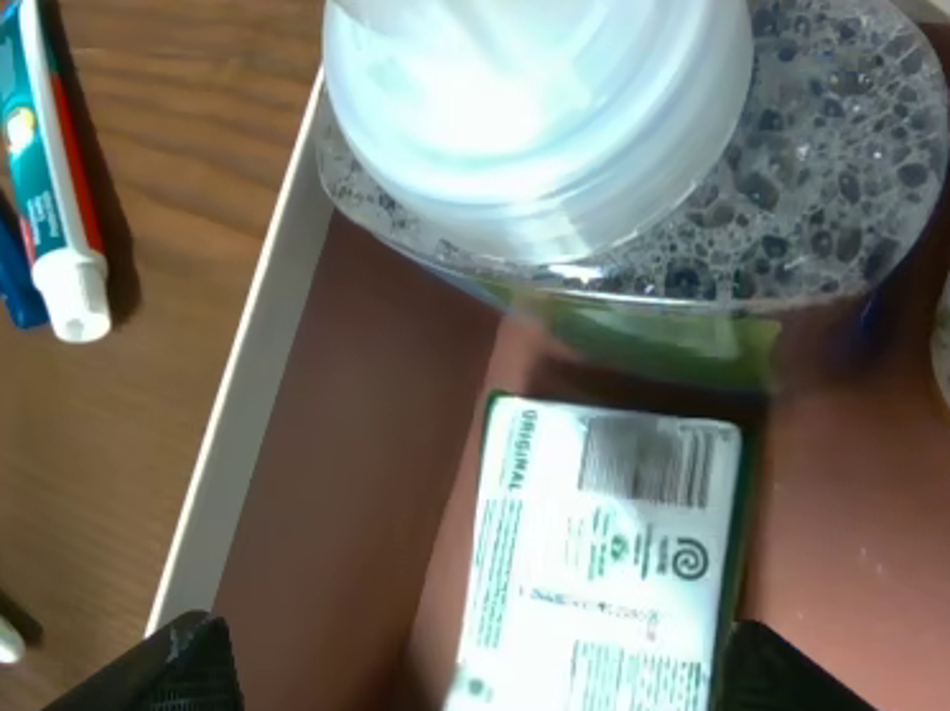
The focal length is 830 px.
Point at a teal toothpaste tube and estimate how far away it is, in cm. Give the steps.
Position in the image: (29, 95)
Edges: (10, 171), (79, 155)
Apparent size = √((79 - 10)² + (171 - 155)²) = 71 px
True size ≈ 2.3 cm
Distance = focal length × true size / apparent size = 830 × 2.3 / 71 = 26.9 cm
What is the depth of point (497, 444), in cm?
17.9
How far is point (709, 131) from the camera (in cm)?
8.2
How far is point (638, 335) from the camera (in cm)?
12.4
